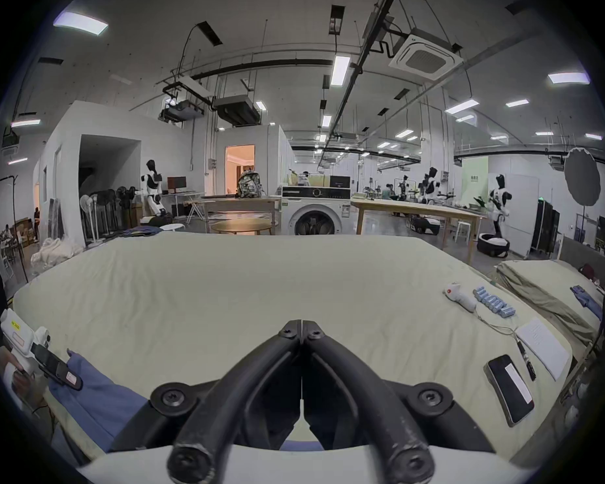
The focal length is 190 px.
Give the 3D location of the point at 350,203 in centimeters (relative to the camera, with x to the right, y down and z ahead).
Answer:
(41.1, -33.1, 152.6)

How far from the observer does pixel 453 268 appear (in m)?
0.620

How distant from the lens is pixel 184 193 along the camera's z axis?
4.697m

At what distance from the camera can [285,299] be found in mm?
462

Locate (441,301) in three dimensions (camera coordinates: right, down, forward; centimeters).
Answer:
(39.7, 16.9, 41.7)

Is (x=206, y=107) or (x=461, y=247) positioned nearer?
(x=461, y=247)

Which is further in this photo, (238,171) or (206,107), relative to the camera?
(238,171)

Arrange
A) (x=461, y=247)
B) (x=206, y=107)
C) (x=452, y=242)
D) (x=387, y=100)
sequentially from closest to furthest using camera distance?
(x=461, y=247) < (x=452, y=242) < (x=206, y=107) < (x=387, y=100)

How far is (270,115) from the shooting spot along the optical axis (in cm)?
740.7

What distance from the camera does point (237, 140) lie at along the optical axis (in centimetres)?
579.6

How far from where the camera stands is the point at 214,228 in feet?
6.008

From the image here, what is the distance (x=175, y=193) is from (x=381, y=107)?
30.595 ft

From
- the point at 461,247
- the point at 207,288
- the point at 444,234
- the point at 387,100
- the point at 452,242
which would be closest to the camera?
the point at 207,288

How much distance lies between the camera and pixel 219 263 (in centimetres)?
65.4

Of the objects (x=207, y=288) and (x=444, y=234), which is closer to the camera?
(x=207, y=288)

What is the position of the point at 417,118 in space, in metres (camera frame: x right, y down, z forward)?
(4.491, -4.814, 5.270)

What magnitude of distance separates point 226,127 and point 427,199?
6946mm

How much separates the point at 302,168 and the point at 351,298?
842.0 cm

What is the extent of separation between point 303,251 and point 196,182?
6255 millimetres

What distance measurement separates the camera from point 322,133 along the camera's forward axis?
7.652 metres

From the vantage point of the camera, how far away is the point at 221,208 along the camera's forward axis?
1697 millimetres

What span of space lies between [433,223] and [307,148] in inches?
246.88

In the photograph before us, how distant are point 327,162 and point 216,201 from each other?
723.8 cm
